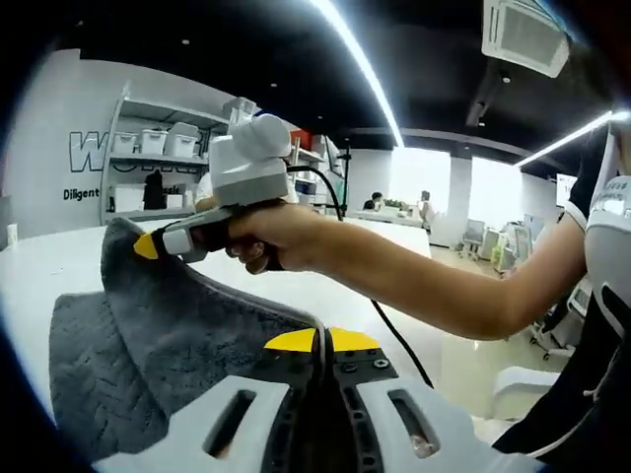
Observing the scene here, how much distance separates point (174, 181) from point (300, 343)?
322.4cm

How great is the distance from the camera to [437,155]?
4.789 meters

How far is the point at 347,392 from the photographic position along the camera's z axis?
0.056 m

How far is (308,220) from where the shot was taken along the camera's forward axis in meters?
0.156

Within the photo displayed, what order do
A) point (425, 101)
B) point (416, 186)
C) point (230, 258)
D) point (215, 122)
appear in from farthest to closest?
1. point (416, 186)
2. point (425, 101)
3. point (215, 122)
4. point (230, 258)

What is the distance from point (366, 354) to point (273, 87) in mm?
4227

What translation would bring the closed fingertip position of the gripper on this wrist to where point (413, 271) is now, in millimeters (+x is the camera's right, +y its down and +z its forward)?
(77, -22, 28)

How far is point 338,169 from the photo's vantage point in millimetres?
2101

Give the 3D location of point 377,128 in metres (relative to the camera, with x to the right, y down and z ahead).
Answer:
(1.450, -2.687, 4.593)

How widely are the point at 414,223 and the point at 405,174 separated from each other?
2.934 meters

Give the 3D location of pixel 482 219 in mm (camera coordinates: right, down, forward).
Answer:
(4380, -449, 4322)

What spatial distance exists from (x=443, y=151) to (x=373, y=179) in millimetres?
2236

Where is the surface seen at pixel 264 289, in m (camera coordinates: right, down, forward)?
(-0.090, 0.088, 0.329)

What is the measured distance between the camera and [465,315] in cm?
14.4

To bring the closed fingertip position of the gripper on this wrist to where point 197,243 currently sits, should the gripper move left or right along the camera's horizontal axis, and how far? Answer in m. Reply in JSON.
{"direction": "left", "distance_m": 0.093}

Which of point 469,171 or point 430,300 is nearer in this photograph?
point 430,300

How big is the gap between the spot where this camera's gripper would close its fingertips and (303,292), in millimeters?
217

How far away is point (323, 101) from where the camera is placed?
3669 mm

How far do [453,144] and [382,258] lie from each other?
20.138ft

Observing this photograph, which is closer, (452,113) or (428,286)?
(428,286)

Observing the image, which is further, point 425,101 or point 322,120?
point 322,120

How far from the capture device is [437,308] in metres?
0.149

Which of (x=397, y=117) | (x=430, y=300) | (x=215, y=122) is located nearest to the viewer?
(x=430, y=300)

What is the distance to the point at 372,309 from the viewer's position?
285 millimetres

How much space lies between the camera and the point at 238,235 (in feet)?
0.521

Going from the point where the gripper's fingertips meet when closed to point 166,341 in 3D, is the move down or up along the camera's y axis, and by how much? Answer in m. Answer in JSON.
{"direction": "down", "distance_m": 0.046}

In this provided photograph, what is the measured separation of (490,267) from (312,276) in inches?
179.75
